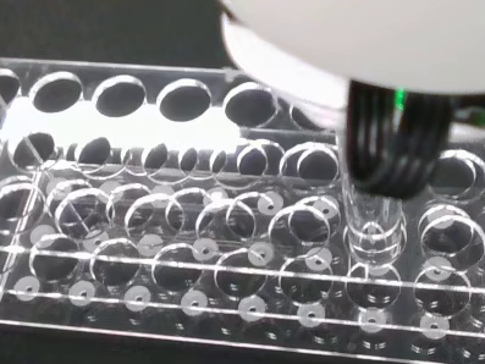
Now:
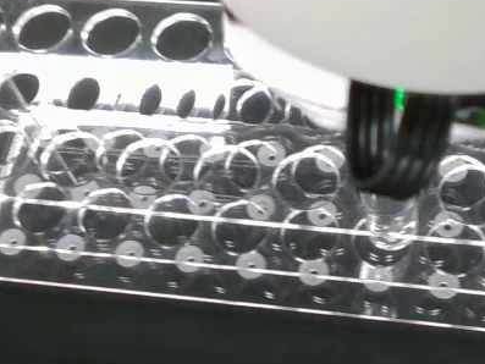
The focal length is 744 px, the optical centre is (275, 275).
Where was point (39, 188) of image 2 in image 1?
[53, 239]
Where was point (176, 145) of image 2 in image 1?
[180, 199]
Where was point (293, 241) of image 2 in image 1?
[293, 284]
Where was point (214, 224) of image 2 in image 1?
[215, 271]
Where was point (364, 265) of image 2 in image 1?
[357, 309]
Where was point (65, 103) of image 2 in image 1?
[77, 159]
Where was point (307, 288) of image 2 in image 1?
[305, 330]
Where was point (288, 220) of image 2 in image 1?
[285, 267]
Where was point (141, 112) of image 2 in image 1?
[147, 167]
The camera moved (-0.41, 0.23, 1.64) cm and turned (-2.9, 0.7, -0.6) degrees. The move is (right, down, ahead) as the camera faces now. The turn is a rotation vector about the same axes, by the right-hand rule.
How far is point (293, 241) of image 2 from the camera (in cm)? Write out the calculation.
In image 1: (293, 284)
Lens distortion: small
With the camera's turn undone = (293, 284) rotated by (2.9, -0.7, 0.6) degrees = (284, 246)
Parallax in x = 284 - 293 = -9 px, too small to triangulate
Depth ≈ 28.3 cm
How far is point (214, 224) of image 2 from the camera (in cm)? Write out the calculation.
In image 1: (215, 271)
Lens distortion: small
With the camera's turn undone = (215, 271) rotated by (2.9, -0.7, 0.6) degrees = (206, 233)
Parallax in y = 233 - 224 = 9 px, too small to triangulate
Depth ≈ 28.8 cm
